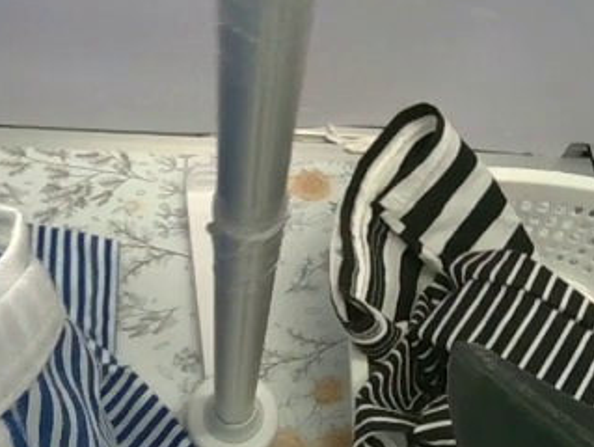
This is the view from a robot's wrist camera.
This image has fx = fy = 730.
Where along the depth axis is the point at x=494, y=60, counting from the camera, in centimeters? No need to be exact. About 56 cm
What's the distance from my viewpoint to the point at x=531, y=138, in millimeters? About 636 mm
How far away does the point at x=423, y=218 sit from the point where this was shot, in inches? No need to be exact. About 18 in
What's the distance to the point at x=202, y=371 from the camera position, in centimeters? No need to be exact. About 47 cm
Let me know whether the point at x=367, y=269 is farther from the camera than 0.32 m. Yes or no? Yes
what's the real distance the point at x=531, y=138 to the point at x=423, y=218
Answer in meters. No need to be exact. About 0.23 m
